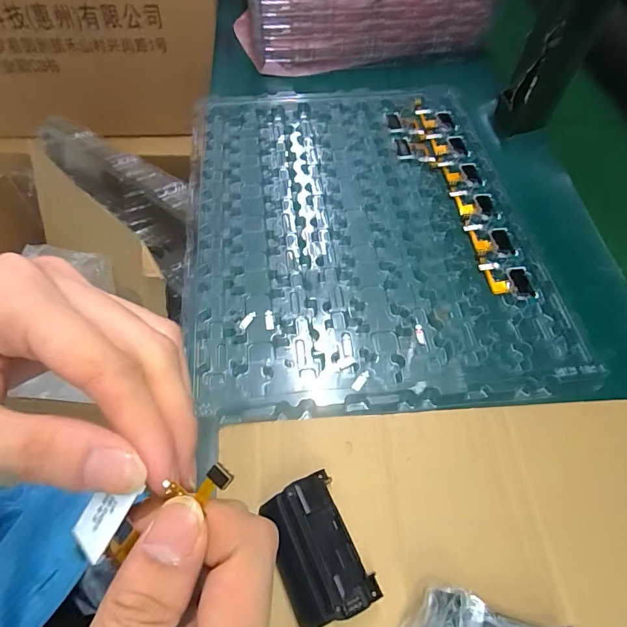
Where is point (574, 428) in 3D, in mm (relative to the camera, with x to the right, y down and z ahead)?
(179, 79, 296)

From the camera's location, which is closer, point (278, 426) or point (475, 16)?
point (278, 426)

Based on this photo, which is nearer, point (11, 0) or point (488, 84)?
point (488, 84)

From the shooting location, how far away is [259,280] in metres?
0.361

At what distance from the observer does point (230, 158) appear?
0.443 metres

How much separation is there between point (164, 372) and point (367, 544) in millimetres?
175

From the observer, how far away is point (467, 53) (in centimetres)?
55.6

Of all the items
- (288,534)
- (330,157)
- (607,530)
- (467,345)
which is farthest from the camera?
(330,157)

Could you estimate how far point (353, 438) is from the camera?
0.289m

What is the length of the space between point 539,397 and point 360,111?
1.172 ft

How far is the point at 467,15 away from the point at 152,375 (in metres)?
0.595

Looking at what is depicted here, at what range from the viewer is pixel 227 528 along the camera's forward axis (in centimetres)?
13.3

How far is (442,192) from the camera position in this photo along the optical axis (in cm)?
42.4

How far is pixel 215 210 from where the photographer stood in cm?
40.5

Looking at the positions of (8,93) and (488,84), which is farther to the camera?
(8,93)

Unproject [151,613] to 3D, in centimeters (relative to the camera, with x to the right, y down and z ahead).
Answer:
(-4.5, 8.3, 11.9)

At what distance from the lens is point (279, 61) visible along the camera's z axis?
21.08 inches

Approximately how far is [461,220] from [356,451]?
24.0 cm

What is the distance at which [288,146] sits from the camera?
1.495ft

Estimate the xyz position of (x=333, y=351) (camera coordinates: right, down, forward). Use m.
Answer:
(0.015, 0.029, 0.327)

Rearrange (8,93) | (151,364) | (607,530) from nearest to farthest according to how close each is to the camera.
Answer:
(151,364)
(607,530)
(8,93)

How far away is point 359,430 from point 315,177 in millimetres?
260

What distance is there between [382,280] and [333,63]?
34.2cm
